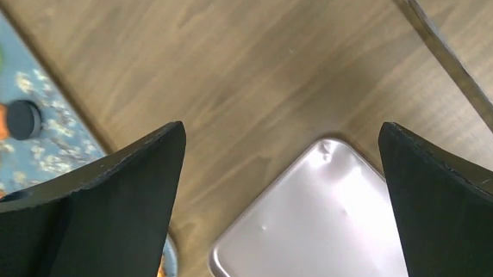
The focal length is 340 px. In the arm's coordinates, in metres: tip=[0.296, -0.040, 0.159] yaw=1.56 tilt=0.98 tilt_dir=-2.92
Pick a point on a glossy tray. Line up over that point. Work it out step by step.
Glossy tray: pixel (311, 263)
Where the gripper would land: (333, 160)
Offset right in the image ≈ -0.019 m
Offset up in the image ≈ -0.087 m
Image right, in the arm's axes = (cos(yaw), sin(yaw)) = (cos(1.56), sin(1.56)) = (0.011, 1.000)
Image up, in the arm's axes = (-sin(yaw), cos(yaw)) = (-1.000, 0.011)
Move = offset right · image right + offset up · image up = -0.019 · (0.011, 1.000) + (-0.087) · (-1.000, 0.011) = (0.087, -0.020) m
New position = tip + move = (0.296, -0.040) + (0.087, -0.020) = (0.383, -0.060) m
Distance to move = √(0.087² + (-0.020)²) = 0.089 m
Lined up before the move (within 0.02 m)? 0.089 ≥ 0.02, so no
